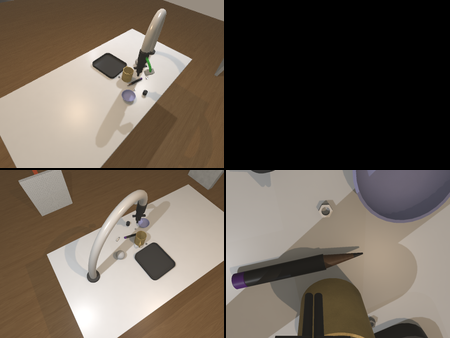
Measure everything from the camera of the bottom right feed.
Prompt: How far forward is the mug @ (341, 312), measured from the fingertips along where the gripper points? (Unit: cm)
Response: 5.5 centimeters ahead.

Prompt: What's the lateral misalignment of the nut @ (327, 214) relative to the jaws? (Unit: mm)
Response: Around 13 millimeters to the right.

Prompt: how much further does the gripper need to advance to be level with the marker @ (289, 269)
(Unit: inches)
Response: 4.1 inches forward.

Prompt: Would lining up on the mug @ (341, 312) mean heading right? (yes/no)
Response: yes

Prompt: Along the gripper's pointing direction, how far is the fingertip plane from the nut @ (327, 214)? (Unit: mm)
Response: 119 millimeters along the approach axis.

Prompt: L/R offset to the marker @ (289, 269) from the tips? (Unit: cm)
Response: Should be 2.8 centimeters to the left.

